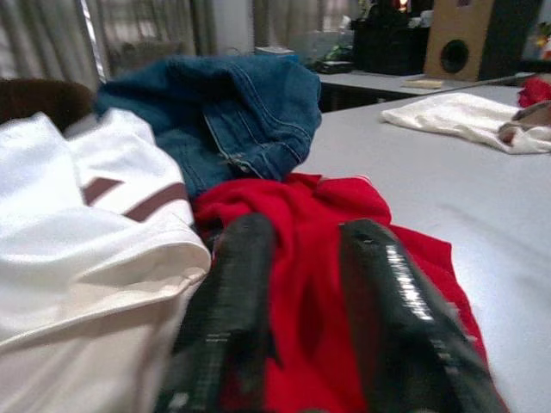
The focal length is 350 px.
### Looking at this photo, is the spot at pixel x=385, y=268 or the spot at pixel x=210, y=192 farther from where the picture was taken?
The spot at pixel x=210, y=192.

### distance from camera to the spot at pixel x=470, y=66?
Approx. 115.2 centimeters.

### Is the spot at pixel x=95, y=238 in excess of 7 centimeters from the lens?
Yes.

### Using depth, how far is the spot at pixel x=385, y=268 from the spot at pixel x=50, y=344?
Approx. 11.1 centimeters.

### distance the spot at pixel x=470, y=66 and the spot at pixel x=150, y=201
Approx. 126.2 centimeters.

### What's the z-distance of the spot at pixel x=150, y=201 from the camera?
Approx. 22.9 centimeters.

